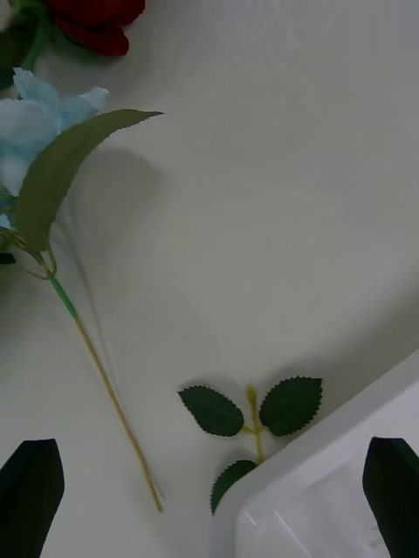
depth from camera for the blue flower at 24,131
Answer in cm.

17.5 cm

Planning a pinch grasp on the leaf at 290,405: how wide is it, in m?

0.029 m

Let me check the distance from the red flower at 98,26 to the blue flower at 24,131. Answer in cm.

9.6 cm

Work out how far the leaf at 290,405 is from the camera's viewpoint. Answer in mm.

211 mm

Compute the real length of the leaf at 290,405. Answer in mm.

44 mm

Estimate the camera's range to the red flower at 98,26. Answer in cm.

21.4 cm

